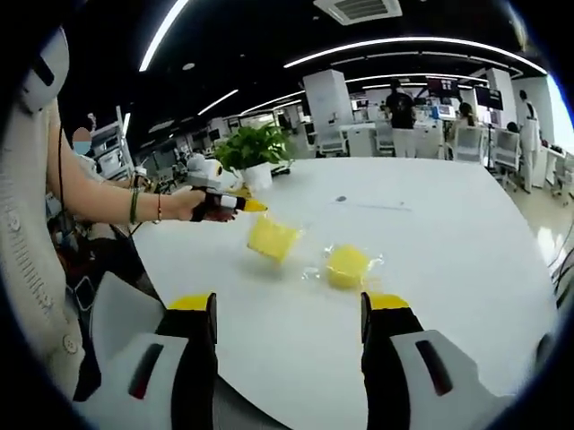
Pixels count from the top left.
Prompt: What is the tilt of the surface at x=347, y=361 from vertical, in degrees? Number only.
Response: 90

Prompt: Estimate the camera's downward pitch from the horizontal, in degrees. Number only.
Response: 27

